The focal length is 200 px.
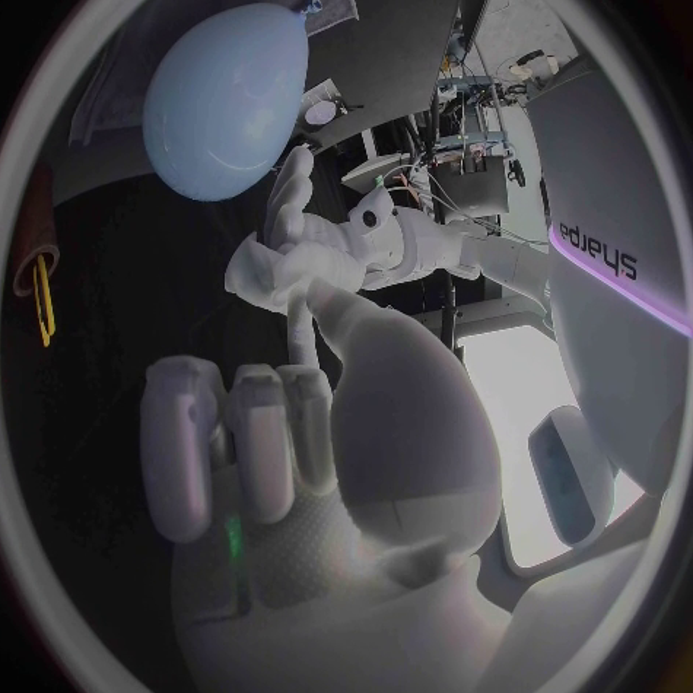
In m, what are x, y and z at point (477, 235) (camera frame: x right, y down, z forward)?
(0.311, -0.209, 0.373)

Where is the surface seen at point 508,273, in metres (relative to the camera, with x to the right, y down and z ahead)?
(0.369, -0.132, 0.345)

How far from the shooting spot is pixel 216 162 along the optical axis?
0.13 metres

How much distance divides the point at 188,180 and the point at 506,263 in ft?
1.85

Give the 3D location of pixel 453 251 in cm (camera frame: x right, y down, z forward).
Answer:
(23.5, -16.7, 37.6)

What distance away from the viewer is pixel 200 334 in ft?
1.88

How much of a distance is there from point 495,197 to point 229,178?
1.68 m

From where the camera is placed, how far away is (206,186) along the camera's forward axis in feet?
0.47

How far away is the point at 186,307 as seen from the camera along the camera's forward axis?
1.695 feet

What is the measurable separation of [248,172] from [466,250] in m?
0.45

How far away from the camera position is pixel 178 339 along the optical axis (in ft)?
1.61

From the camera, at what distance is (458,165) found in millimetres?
1069

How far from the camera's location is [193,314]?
54.4 centimetres

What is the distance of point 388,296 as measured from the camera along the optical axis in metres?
3.09

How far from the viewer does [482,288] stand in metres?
2.43
